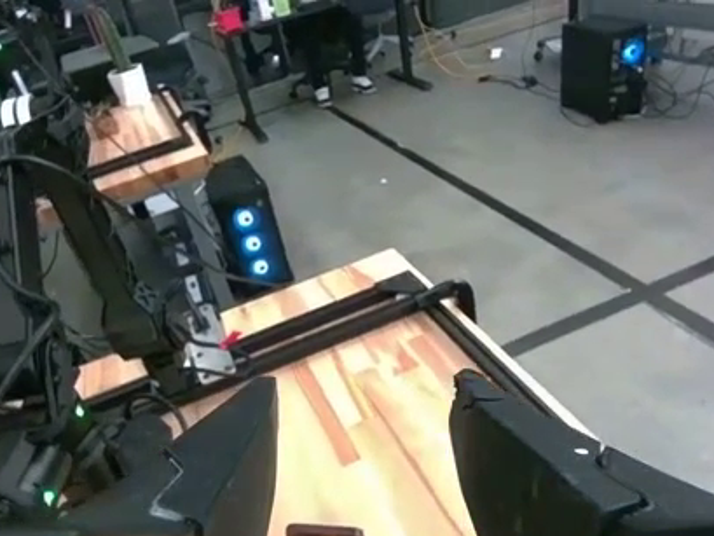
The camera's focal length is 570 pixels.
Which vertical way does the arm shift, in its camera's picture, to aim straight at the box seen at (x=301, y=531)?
Down
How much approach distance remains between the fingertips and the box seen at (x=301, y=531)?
Approx. 12.1 inches
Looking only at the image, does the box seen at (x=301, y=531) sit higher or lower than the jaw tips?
Lower
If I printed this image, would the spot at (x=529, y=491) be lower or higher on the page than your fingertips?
Lower
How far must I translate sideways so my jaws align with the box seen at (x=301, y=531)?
Left: 1.1 inches
